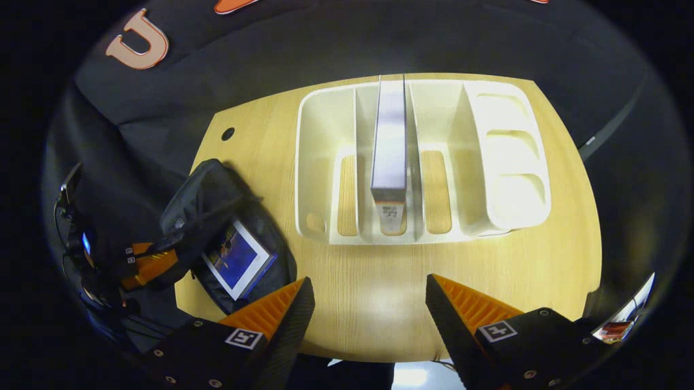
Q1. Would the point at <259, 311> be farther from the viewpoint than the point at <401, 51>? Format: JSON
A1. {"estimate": false}

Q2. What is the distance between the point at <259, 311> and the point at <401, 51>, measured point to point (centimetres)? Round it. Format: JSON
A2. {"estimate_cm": 57}

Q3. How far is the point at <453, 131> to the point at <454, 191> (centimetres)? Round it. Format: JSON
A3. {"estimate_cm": 12}

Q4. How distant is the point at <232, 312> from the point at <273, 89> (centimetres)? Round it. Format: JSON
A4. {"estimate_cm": 70}

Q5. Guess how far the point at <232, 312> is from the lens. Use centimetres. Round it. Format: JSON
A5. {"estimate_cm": 38}

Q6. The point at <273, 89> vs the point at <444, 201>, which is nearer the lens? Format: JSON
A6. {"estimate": "point at <444, 201>"}

